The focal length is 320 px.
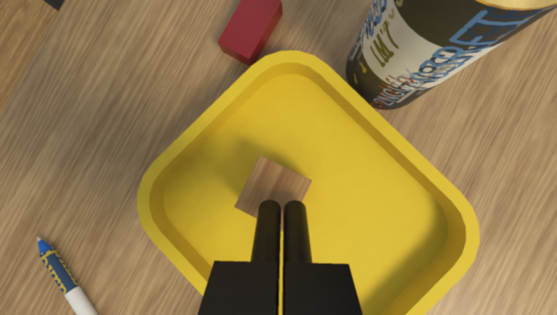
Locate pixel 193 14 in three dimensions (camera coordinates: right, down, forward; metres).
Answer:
(-0.060, -0.101, 0.225)

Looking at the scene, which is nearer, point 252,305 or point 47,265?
point 252,305

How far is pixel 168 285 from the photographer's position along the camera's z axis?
0.699 ft

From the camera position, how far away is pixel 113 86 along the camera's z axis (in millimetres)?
224

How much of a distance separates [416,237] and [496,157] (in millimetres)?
75

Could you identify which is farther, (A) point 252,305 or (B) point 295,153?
(B) point 295,153

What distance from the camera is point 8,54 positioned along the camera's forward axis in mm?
1218

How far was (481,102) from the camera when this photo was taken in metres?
0.21

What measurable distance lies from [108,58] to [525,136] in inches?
11.33

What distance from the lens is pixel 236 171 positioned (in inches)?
8.39

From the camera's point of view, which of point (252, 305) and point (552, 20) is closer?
point (252, 305)

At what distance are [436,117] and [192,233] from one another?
18.0 cm

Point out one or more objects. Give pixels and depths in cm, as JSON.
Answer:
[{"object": "tray", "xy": [346, 200], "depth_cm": 20.9}, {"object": "block", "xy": [271, 187], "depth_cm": 17.8}, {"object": "can", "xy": [429, 43], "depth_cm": 11.5}, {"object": "pen", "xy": [65, 279], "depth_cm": 20.8}]

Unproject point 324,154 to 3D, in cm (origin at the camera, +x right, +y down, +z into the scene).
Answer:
(3.0, -0.2, 21.1)

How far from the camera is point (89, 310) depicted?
20.7cm

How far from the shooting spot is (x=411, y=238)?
20.5cm

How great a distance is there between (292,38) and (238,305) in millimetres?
180

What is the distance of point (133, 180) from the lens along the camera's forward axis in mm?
219
